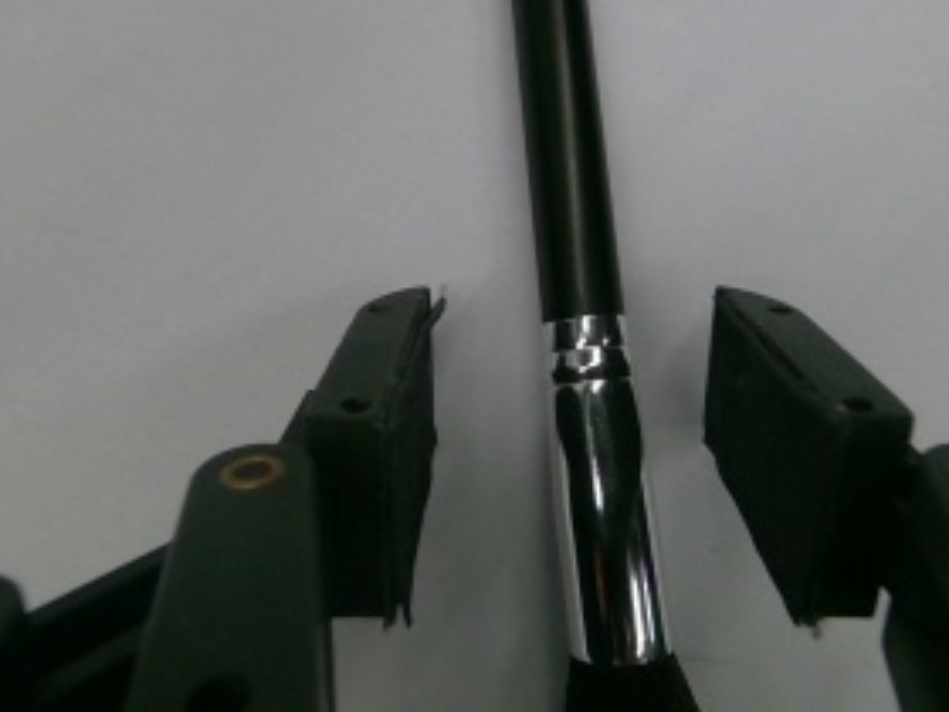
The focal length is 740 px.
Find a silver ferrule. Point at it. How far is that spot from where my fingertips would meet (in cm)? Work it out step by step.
Where the fingertips would meet: pixel (557, 353), depth ≈ 11.4 cm
Silver ferrule: pixel (601, 517), depth ≈ 8.6 cm
Ahead = object depth − fingertip depth = 8.6 − 11.4 = -2.8 cm
Right of the fingertips ≈ 0.3 cm
Down from the fingertips ≈ 1.7 cm
Straight-line distance = √(ahead² + right² + down²) = √((-2.8)² + 0.3² + 1.7²) = 3.3 cm
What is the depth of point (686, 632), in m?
0.107
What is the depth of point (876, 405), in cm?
6.4
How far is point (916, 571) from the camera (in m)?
0.061
